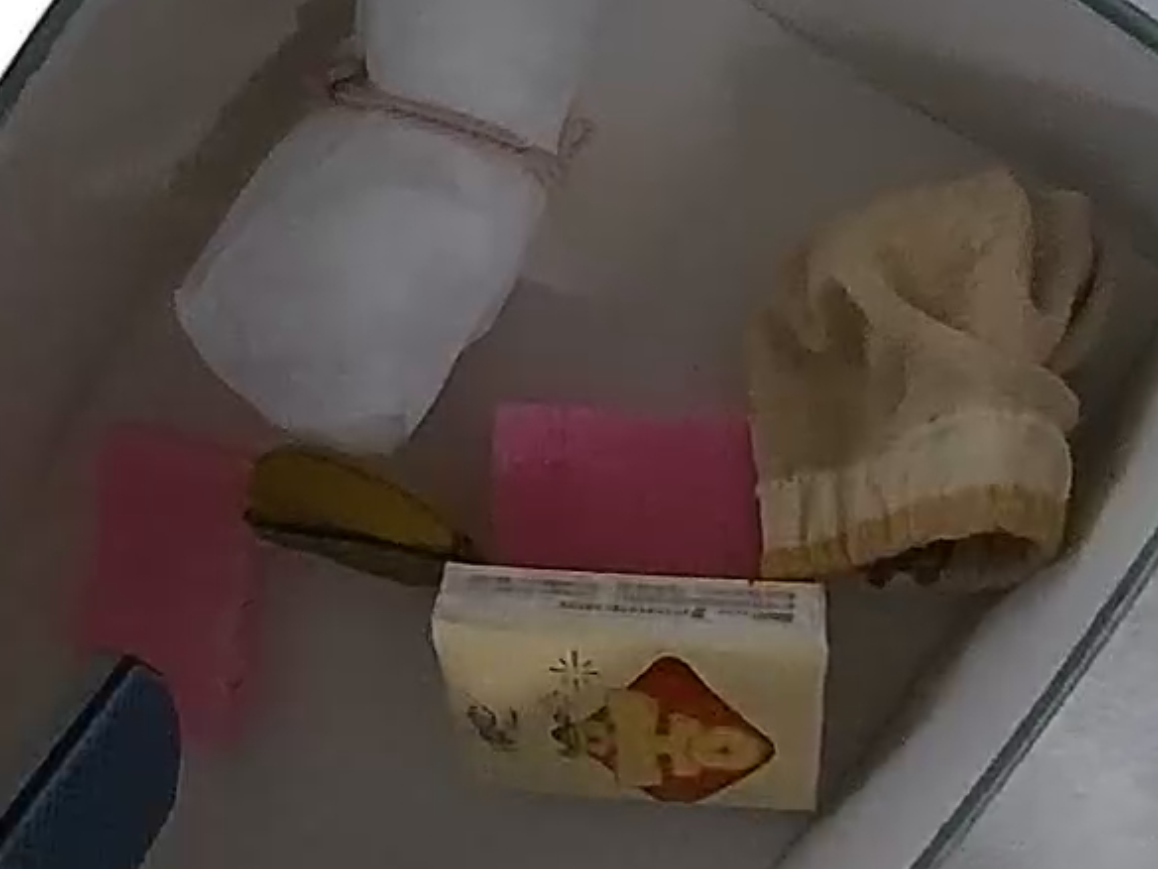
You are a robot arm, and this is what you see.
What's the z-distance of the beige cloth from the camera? 8.1 inches
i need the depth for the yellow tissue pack 8.5 inches
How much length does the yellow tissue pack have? 2.8 inches
